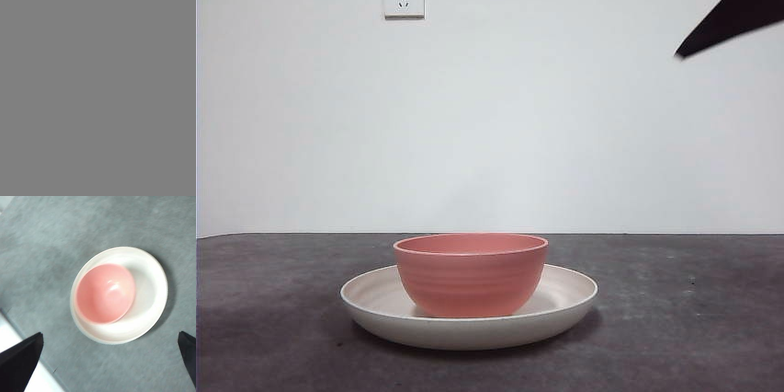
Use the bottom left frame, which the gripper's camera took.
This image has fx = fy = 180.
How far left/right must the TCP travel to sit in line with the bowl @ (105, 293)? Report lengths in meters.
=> 0.011 meters to the left
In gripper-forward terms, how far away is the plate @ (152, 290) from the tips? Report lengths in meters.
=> 0.226 meters
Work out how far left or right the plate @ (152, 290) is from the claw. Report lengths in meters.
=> 0.080 meters to the right
